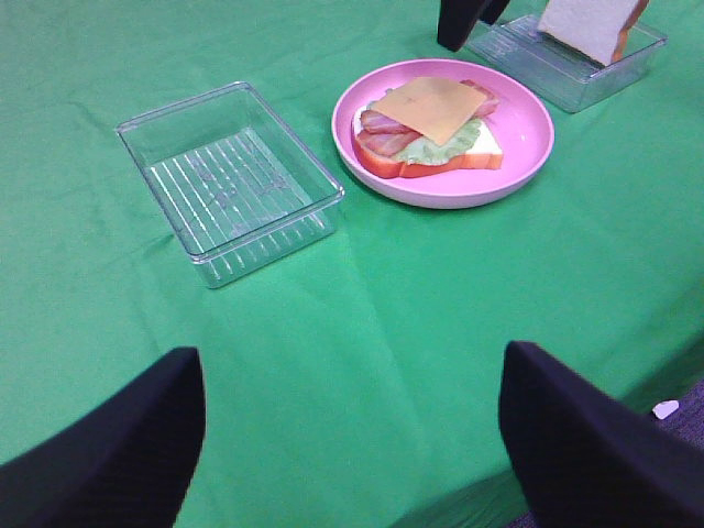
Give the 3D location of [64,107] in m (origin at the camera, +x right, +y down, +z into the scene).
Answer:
(-0.311, -0.145, 0.597)

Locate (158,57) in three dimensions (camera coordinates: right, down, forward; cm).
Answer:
(-23.0, -22.0, 65.9)

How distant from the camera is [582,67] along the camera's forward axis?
0.632m

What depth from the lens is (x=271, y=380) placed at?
1.262ft

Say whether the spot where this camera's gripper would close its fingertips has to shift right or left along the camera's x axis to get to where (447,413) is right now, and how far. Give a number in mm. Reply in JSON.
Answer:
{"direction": "right", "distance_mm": 66}

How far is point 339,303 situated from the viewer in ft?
1.398

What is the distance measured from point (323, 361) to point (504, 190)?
8.45 inches

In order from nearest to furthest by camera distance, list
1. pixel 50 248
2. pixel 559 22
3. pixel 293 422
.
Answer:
1. pixel 293 422
2. pixel 50 248
3. pixel 559 22

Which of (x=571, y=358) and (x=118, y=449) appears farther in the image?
(x=571, y=358)

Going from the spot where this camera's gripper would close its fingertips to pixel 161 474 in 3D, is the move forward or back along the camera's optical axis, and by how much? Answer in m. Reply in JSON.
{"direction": "back", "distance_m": 0.024}

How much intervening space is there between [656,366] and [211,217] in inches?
14.79

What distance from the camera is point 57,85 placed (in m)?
0.624

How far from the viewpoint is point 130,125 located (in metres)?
0.503

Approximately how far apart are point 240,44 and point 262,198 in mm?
276

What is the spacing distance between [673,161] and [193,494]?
1.667 ft

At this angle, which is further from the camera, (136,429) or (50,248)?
(50,248)

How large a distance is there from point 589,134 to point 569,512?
531 mm

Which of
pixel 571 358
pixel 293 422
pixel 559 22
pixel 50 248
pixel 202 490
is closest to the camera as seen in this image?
pixel 202 490

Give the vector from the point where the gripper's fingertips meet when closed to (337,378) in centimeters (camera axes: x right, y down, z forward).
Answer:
(-0.9, 6.7, 26.4)

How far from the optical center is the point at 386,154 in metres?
0.497

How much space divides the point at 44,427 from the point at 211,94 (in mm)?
320

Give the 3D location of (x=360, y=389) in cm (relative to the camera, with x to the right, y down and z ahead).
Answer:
(0.7, 10.5, 37.9)

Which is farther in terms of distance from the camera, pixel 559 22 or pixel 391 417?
pixel 559 22

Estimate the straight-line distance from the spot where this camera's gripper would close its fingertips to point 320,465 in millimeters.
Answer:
253

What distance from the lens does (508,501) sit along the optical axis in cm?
37.8

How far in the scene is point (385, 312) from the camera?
42.0 centimetres

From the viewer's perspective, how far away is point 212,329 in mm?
412
